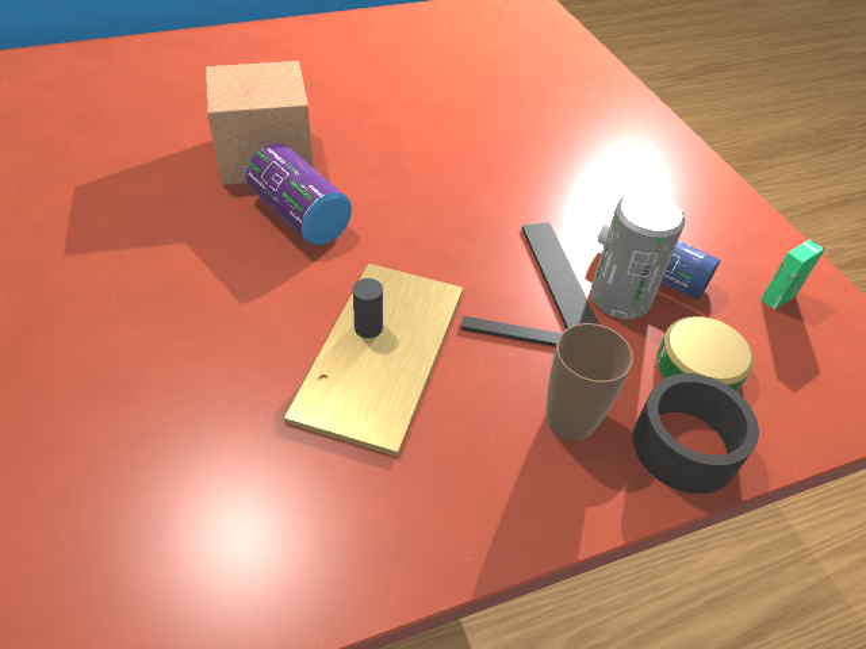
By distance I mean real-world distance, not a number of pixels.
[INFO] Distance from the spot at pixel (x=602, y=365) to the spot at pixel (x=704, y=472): 12.2 centimeters
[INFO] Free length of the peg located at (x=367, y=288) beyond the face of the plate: 5.5 centimeters
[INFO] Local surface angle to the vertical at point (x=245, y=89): 90°
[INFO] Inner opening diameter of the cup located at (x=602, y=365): 6.0 centimeters
